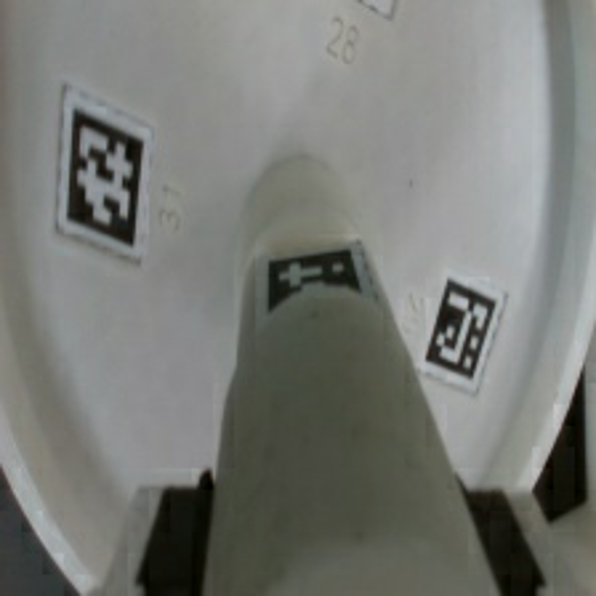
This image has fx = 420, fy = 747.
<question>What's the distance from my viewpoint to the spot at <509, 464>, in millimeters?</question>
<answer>165mm</answer>
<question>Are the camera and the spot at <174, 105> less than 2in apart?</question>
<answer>no</answer>
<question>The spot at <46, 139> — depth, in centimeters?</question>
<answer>12.3cm</answer>
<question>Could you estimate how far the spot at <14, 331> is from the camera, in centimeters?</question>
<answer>13.2cm</answer>
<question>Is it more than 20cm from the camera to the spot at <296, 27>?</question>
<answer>no</answer>
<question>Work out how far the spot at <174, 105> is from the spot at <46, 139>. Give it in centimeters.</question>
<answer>3.7cm</answer>
